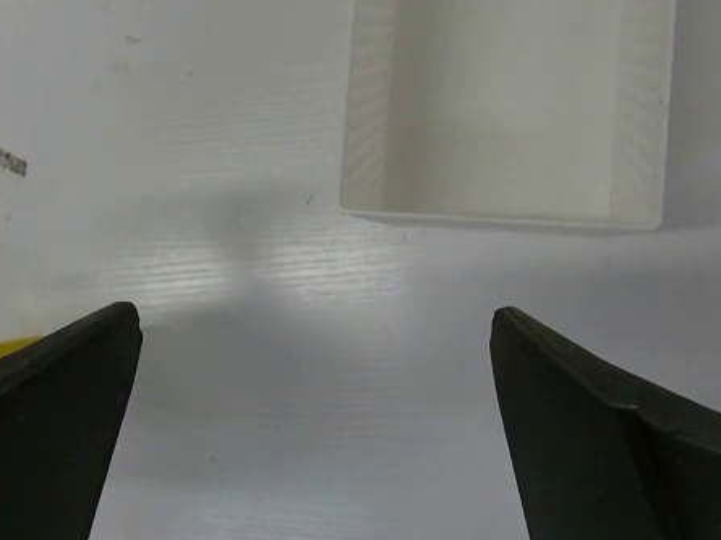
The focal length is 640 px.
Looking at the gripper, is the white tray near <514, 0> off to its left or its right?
right
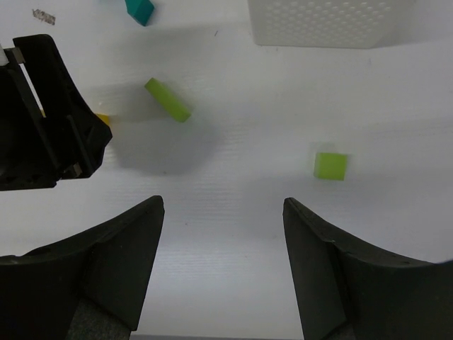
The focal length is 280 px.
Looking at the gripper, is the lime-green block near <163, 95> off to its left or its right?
left
